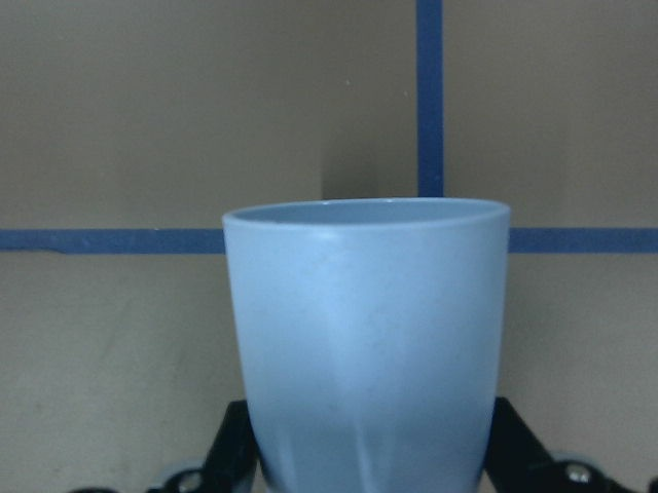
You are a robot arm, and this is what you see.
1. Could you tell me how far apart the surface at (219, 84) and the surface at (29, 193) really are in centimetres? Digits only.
8.8
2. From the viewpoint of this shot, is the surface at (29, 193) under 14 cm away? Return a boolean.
False
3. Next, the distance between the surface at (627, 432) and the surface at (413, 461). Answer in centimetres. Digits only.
11.5
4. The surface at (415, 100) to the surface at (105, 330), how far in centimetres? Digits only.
15.4
